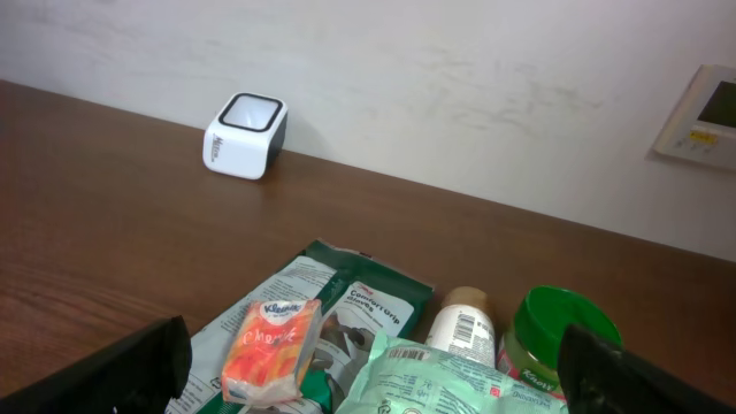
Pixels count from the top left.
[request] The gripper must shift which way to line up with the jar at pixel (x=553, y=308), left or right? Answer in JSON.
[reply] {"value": "right"}
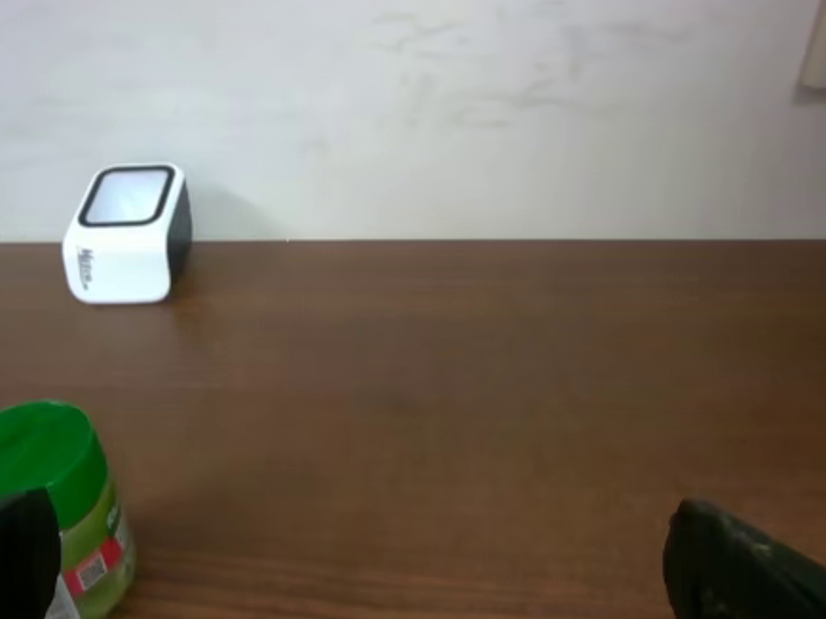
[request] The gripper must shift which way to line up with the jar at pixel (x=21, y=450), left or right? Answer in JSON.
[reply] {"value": "left"}
